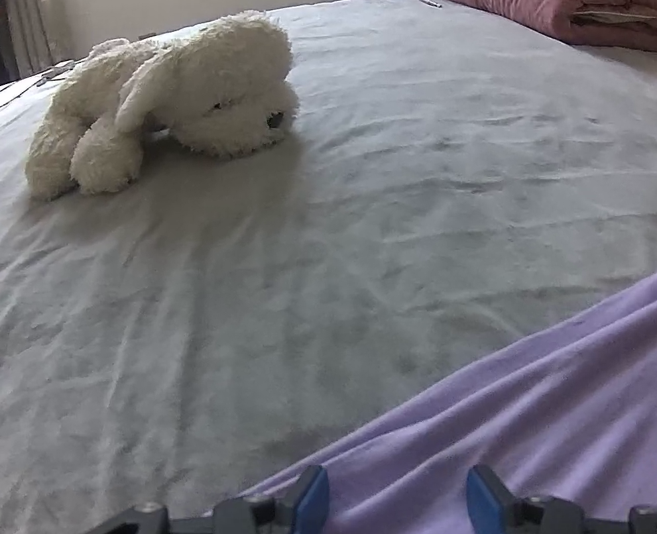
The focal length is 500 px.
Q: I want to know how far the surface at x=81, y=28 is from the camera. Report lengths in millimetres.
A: About 1963 millimetres from the camera.
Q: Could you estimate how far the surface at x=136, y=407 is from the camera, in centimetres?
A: 20.3 centimetres from the camera.
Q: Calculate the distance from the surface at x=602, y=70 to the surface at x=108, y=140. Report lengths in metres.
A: I get 0.605 metres.
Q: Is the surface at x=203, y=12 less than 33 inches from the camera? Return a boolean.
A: False
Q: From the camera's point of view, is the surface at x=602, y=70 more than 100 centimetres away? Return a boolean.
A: False
